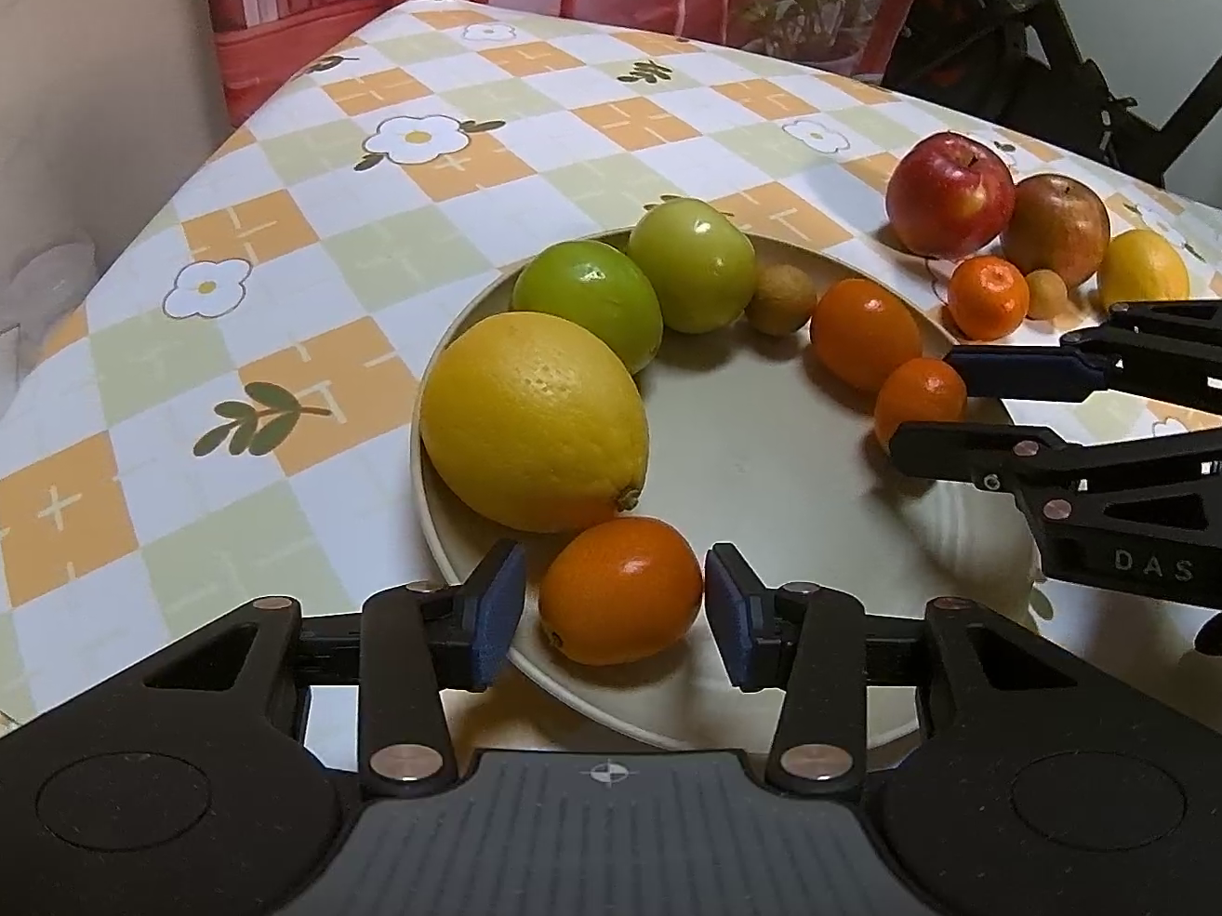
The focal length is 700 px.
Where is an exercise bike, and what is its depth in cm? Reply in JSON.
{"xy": [1041, 1], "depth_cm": 99.8}
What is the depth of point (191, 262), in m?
0.26
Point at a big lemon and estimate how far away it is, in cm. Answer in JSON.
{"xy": [531, 431], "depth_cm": 16.0}
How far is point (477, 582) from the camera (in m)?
0.12
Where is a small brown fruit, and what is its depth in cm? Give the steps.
Position in the image: (780, 297)
Opposite edges: (770, 336), (795, 266)
Apparent span = √((795 - 770)² + (336 - 266)²) = 74 px
Actual span ≈ 2.7 cm
Depth = focal length × actual span / apparent span = 700 × 2.7 / 74 = 25.5 cm
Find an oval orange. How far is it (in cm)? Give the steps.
Position in the image: (619, 602)
Opposite edges: (596, 526), (642, 659)
Apparent span = √((642 - 596)² + (659 - 526)²) = 141 px
Actual span ≈ 3.1 cm
Depth = focal length × actual span / apparent span = 700 × 3.1 / 141 = 15.4 cm
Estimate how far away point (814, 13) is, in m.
1.05
